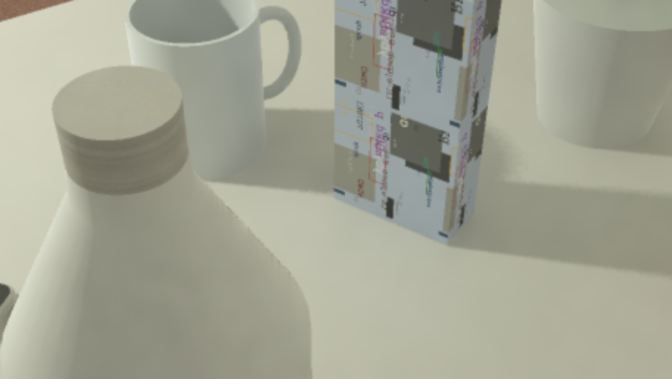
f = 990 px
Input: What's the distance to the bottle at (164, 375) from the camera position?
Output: Approximately 243mm.
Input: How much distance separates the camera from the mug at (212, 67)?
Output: Approximately 643mm.
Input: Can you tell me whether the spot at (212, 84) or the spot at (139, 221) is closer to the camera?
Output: The spot at (139, 221).
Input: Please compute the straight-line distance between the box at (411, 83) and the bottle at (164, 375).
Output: Approximately 372mm.
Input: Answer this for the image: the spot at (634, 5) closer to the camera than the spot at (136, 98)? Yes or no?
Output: No.
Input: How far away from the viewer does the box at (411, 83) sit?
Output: Approximately 589mm.
